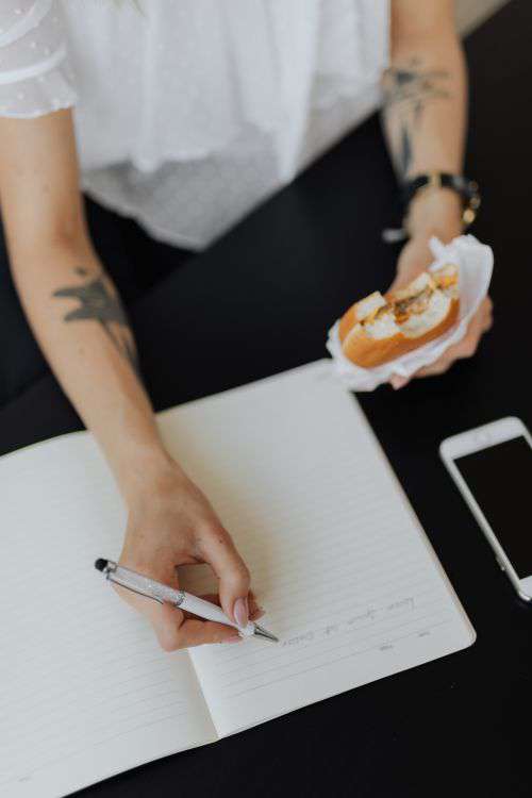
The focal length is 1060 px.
the pen @ <178, 598> distance to camera: 71.0 cm
the spot at pixel <84, 36> or the bread bun @ <400, 318> farther away: The spot at pixel <84, 36>
direct distance the bread bun @ <400, 318>–the white paper napkin @ <429, 352>: 4.4 cm
nearer to lens (the lined notebook page @ <311, 547> / the spot at pixel <230, 70>): The lined notebook page @ <311, 547>
